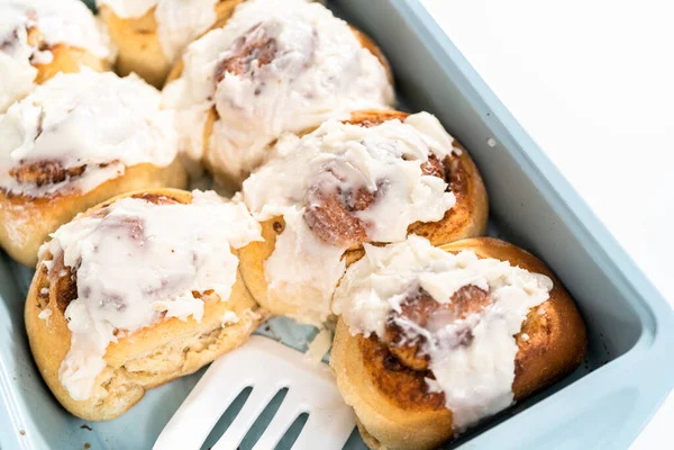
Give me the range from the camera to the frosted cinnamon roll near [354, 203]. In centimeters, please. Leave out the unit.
36.3
